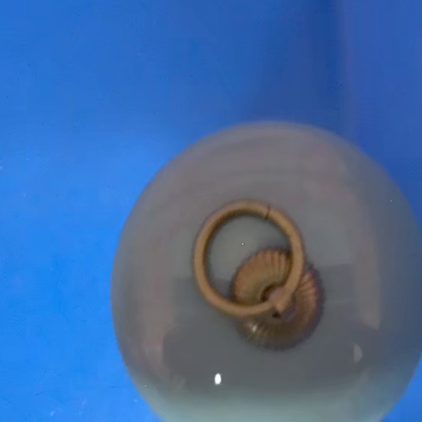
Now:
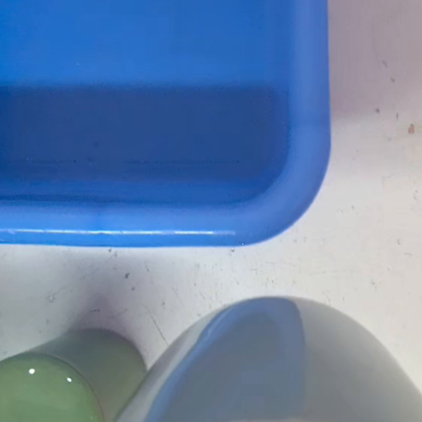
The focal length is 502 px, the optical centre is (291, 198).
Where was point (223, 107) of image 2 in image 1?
out of view
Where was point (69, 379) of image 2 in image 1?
out of view
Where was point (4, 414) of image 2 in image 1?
out of view
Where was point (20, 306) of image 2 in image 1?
out of view
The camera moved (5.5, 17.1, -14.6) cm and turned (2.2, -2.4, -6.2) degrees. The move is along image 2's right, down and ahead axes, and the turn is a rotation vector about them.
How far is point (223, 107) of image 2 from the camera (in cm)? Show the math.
Same point in image 1: out of view, so can't triangulate
Estimated depth ≈ 35.1 cm
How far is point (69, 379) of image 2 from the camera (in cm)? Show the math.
Same point in image 1: out of view, so can't triangulate
Estimated depth ≈ 26.6 cm
